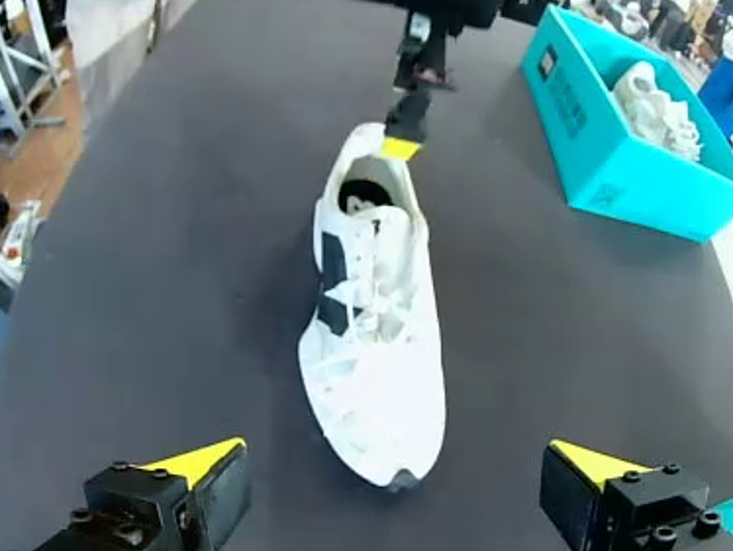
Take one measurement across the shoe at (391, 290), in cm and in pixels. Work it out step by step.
True size ≈ 8.6 cm
Endpoints: (319, 295), (434, 288)
Size in the image = √((434 - 319)² + (295 - 288)²) = 115 px
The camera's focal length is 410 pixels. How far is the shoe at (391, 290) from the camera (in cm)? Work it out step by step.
Depth = focal length · true size / size in the image = 410 · 8.6 / 115 = 30.7 cm
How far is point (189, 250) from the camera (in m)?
0.368
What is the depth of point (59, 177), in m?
1.164
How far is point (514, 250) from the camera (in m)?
0.450
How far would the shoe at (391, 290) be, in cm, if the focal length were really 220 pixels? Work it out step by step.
Depth = focal length · true size / size in the image = 220 · 8.6 / 115 = 16.5 cm
